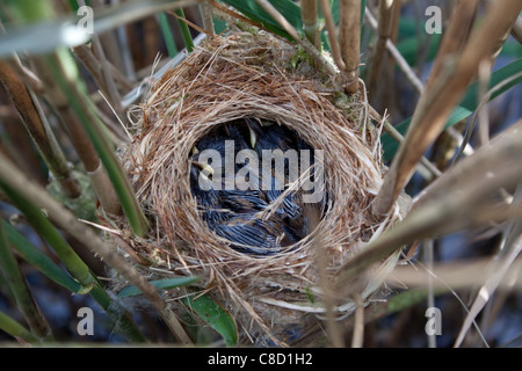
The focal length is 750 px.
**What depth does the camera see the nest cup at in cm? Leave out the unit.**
28.6

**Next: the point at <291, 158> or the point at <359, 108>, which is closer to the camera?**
point at <359, 108>

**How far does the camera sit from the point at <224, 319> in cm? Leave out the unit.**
23.9

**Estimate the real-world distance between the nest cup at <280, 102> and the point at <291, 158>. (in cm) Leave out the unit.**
3.1

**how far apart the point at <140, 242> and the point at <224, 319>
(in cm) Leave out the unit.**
3.7

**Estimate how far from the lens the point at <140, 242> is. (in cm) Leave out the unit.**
24.2

